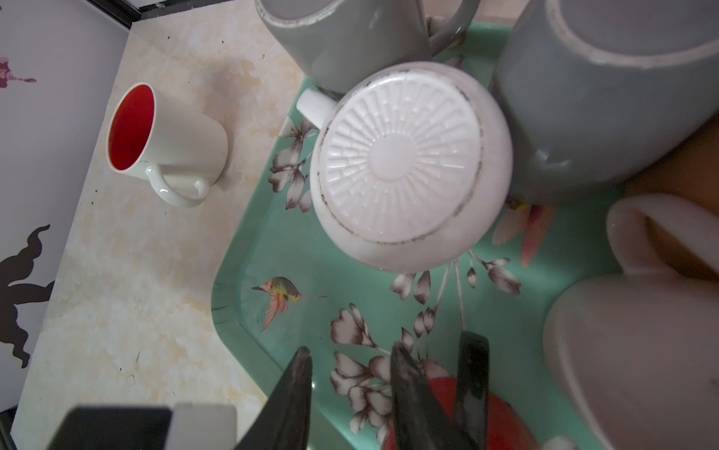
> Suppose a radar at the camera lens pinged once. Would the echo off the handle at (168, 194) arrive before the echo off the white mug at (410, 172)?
No.
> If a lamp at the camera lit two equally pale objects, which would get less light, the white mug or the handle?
The handle.
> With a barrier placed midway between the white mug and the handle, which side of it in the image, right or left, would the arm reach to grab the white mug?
Right.
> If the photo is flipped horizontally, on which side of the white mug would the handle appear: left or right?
Right.
